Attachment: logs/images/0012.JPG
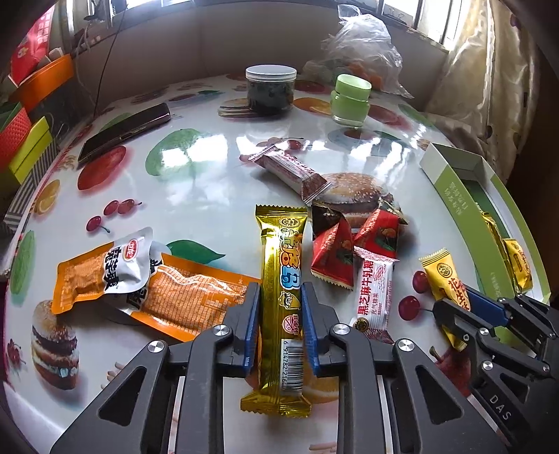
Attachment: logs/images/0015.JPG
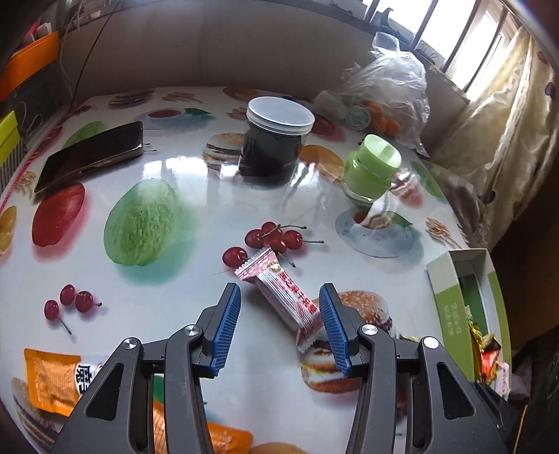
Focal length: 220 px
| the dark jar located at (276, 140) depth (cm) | 19.5 |
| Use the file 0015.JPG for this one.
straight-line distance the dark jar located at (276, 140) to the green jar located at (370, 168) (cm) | 9.8 |
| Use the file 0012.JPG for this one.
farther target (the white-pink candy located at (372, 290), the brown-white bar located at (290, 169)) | brown-white bar |
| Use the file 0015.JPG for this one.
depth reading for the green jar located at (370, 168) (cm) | 19.6 |
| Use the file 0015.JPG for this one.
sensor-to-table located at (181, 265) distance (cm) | 14.7 |
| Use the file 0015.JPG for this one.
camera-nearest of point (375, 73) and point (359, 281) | point (359, 281) |
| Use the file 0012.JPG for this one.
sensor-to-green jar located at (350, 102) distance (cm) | 23.0 |
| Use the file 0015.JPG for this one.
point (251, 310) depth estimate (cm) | 14.3 |
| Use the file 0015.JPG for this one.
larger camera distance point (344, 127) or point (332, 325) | point (344, 127) |
